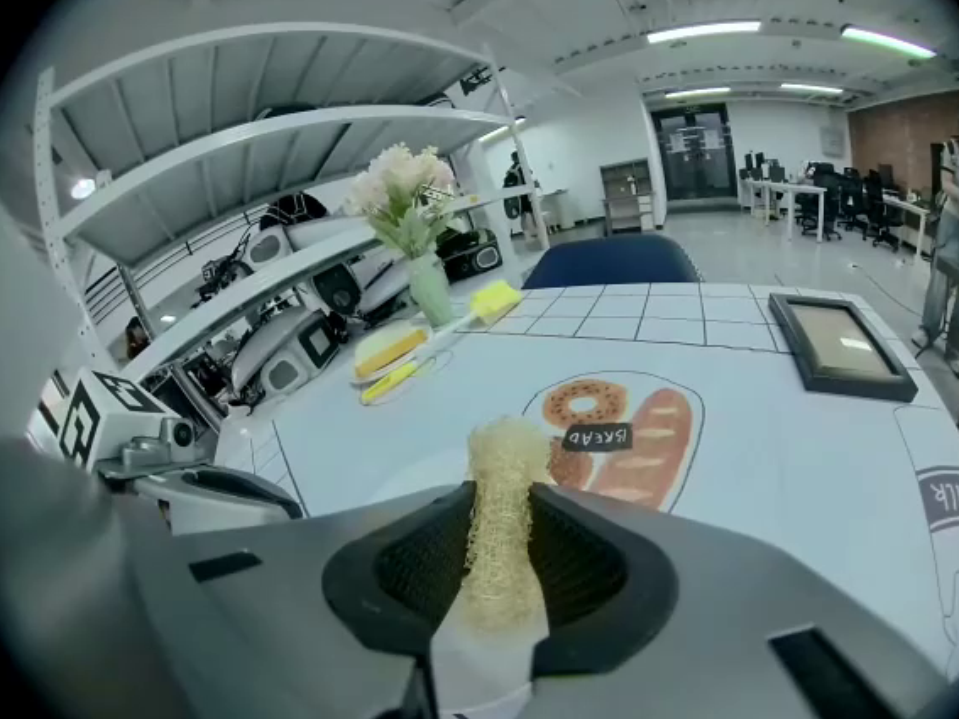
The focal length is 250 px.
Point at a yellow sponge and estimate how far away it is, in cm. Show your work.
Pixel: (401, 337)
Edges: (355, 363), (418, 326)
Apparent span = √((418 - 355)² + (363 - 326)²) = 73 px
Actual span ≈ 10.4 cm
Depth = focal length · actual span / apparent span = 250 · 10.4 / 73 = 35.6 cm
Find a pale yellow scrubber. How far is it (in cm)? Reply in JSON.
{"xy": [509, 452], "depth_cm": 10.5}
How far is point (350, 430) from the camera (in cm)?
26.5
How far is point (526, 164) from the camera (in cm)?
131.3
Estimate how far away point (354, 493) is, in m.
0.186
